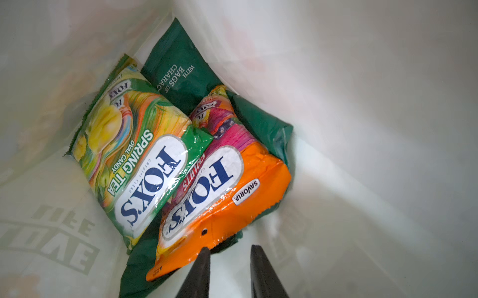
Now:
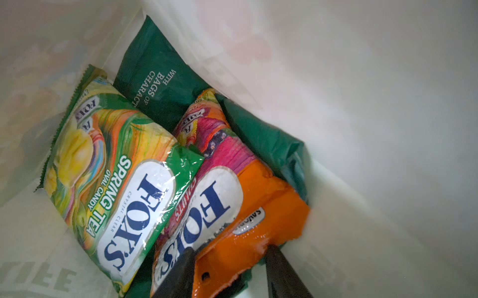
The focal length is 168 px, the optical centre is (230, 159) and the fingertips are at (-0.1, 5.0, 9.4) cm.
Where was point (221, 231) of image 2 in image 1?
[224, 195]
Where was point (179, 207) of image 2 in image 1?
[187, 178]
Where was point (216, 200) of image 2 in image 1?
[222, 171]
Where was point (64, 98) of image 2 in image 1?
[100, 79]
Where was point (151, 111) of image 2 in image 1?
[170, 98]
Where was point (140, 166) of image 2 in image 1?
[160, 139]
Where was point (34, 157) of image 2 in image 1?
[68, 127]
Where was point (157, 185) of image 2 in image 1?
[172, 156]
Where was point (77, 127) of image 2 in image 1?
[109, 103]
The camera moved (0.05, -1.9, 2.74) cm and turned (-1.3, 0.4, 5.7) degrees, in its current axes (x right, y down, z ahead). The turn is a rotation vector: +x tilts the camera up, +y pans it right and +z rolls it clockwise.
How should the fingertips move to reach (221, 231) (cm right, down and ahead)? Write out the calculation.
In image 1: (224, 195)
Lens distortion: small
With the camera's turn undone = (224, 195) rotated by (1.3, -0.4, -5.7) degrees = (226, 192)
Disparity in y = 192 - 231 = -39 px
Pixels from centre = 192 - 159 = 33 px
Depth = (focal length * move down - pixels from centre * move ahead) / disparity = (168 * (-1.9) - 33 * 2.74) / (-39) = (-319.2 - 90.42) / (-39) = -409.62 / (-39) = 10.5 cm
Right of the camera ≈ -0.6 cm
Down from the camera ≈ 4.2 cm
Offset = (right, down, depth) - fingertips = (-0.6, 4.2, 10.5) - (-0.1, 5.0, 9.4) = (-0.5, -0.8, 1.1) cm
Between the fingers? maybe
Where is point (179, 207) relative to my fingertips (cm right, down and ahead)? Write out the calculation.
In image 1: (187, 178)
Lens distortion: small, but non-square pixels can throw off triangulation
Depth by eye ≈ 12.6 cm
Right of the camera ≈ -3.8 cm
Down from the camera ≈ 3.4 cm
Offset = (right, down, depth) - fingertips = (-3.8, 3.4, 12.6) - (-0.1, 5.0, 9.4) = (-3.7, -1.6, 3.2) cm
Between the fingers? no
